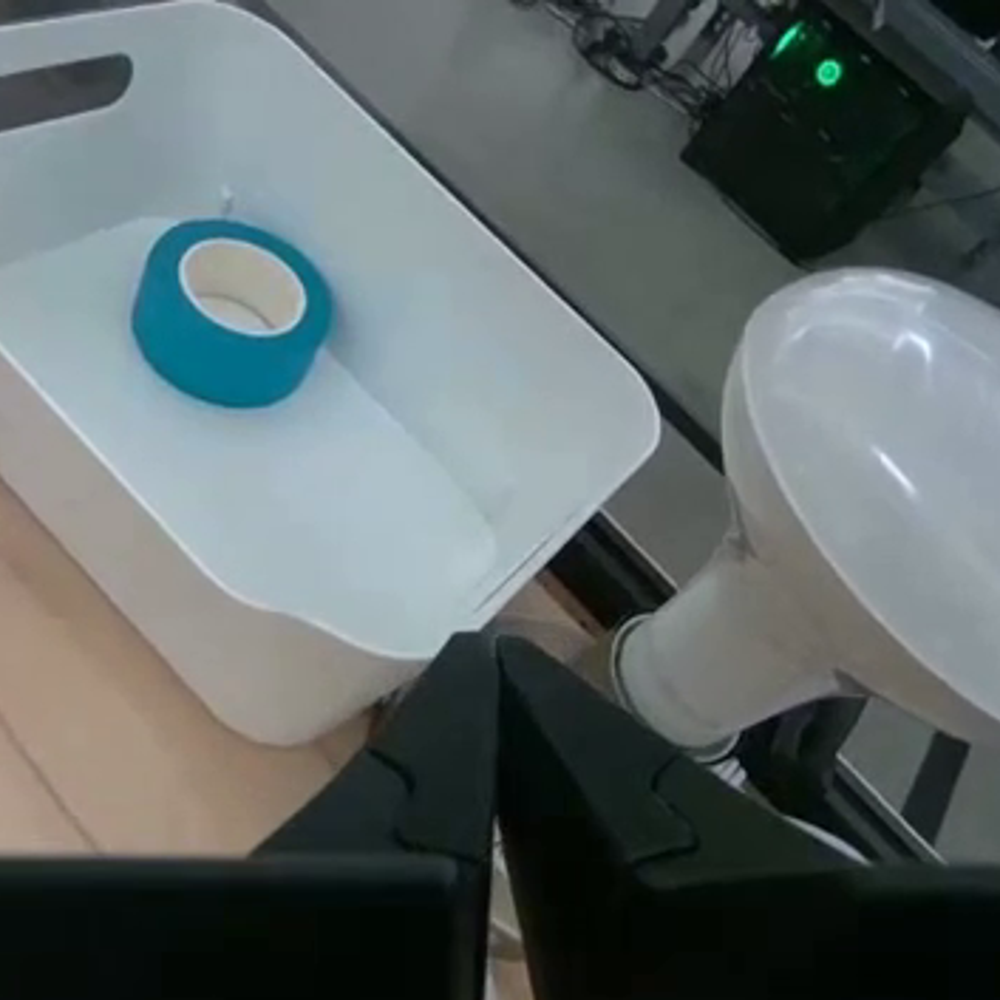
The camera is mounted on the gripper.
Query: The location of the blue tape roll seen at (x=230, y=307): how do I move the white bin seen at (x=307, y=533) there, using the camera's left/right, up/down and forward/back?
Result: left: 2.6 cm, up: 7.4 cm, forward: 1.1 cm
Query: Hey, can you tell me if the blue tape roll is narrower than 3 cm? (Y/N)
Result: N
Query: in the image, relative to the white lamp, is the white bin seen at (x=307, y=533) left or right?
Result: left
